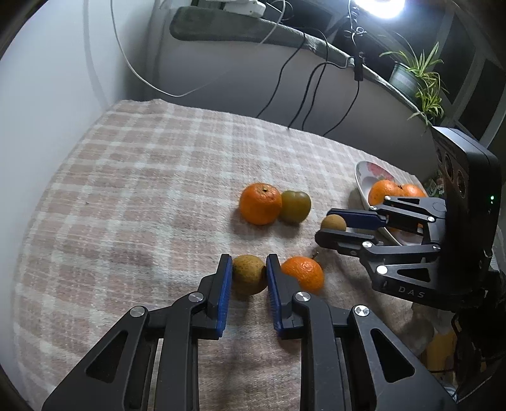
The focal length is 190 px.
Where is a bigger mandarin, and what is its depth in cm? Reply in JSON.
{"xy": [261, 203], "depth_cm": 16.4}
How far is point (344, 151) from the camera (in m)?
0.352
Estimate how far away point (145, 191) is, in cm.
16.6
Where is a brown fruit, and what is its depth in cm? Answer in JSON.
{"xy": [296, 207], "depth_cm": 18.0}
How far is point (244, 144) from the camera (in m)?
0.255
